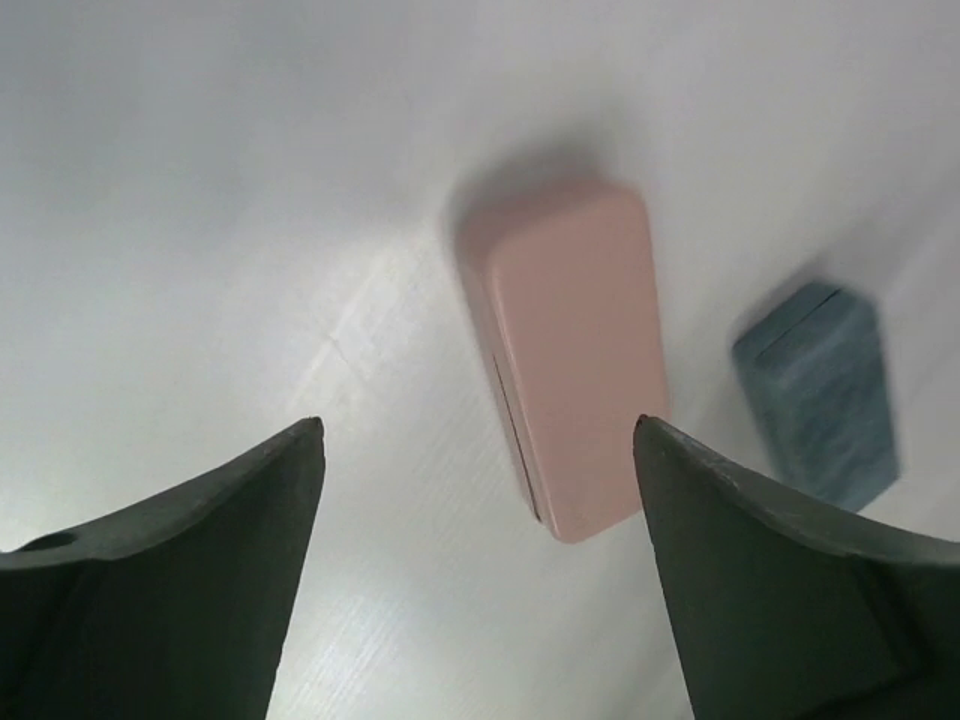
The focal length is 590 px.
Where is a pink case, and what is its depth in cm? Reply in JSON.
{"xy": [558, 258], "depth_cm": 21.0}
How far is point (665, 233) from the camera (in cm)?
26.0
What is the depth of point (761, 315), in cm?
30.6
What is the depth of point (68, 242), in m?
0.176
